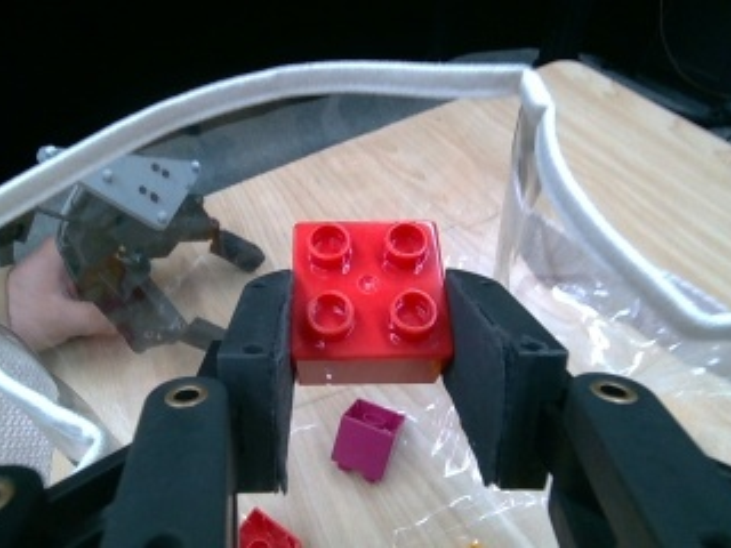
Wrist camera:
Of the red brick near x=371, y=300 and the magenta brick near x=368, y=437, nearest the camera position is the red brick.
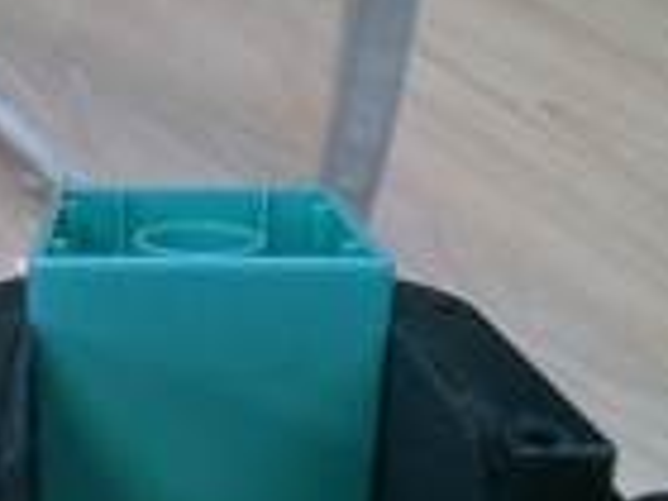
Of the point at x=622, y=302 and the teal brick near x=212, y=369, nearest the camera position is the teal brick near x=212, y=369.
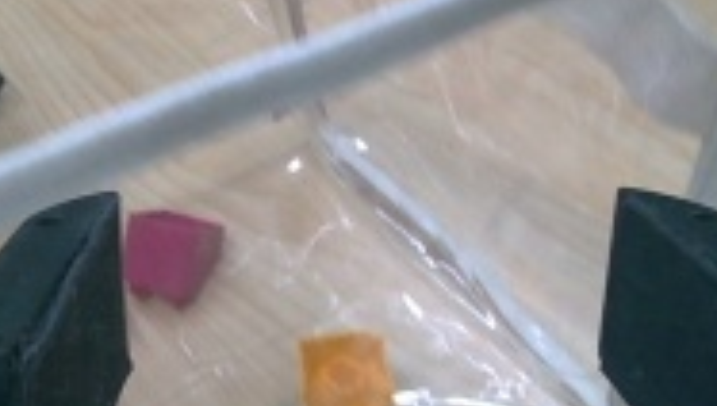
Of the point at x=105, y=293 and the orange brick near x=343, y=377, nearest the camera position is the point at x=105, y=293.
